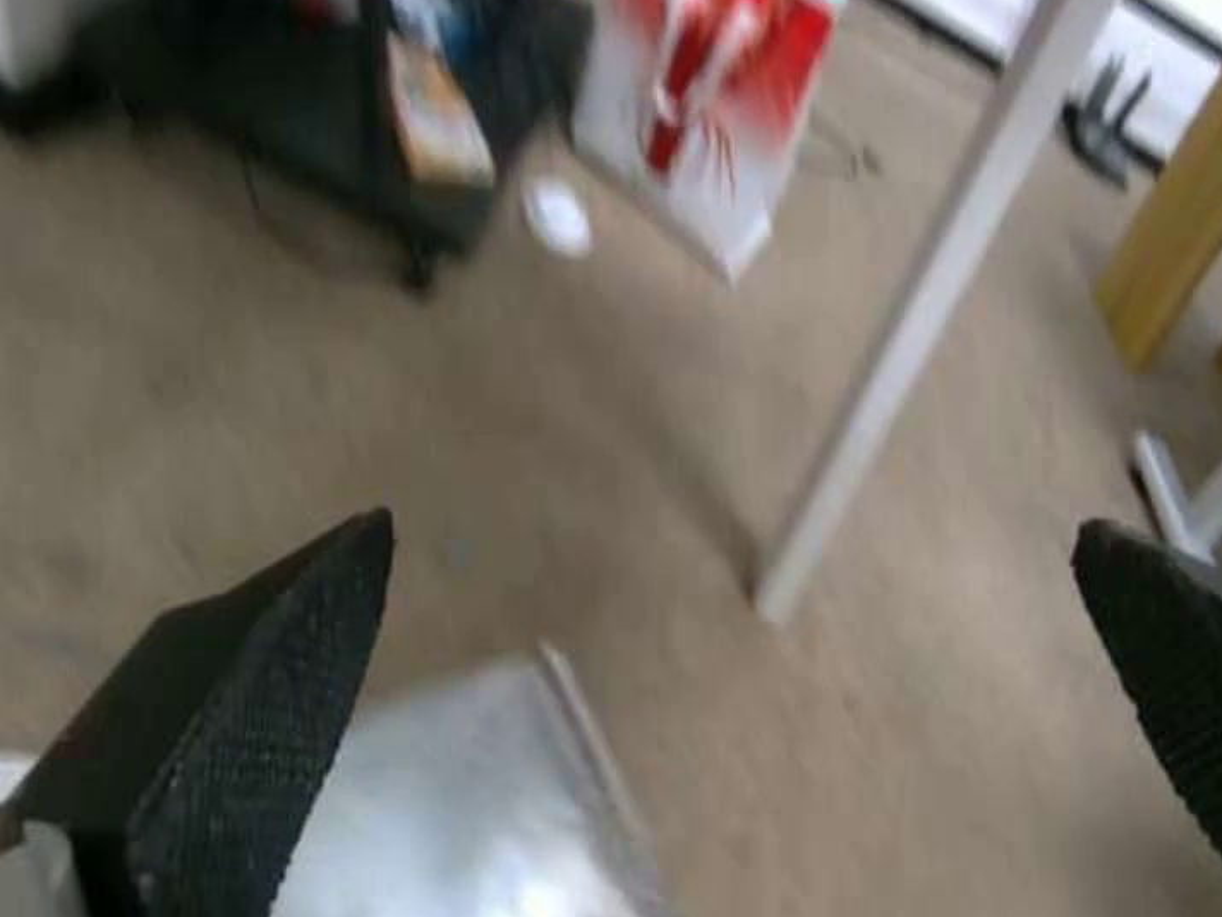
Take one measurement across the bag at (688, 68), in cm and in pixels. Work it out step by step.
Physical size ≈ 30.5 cm
Edges: (594, 36), (809, 110)
Apparent size = √((809 - 594)² + (110 - 36)²) = 227 px
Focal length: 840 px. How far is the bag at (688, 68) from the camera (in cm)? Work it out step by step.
Depth = focal length × physical size / apparent size = 840 × 30.5 / 227 = 112.9 cm
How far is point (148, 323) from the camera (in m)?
0.73
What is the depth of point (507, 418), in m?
0.84
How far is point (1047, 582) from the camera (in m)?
1.02
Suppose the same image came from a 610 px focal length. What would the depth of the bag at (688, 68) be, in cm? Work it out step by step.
Depth = focal length × physical size / apparent size = 610 × 30.5 / 227 = 82.0 cm
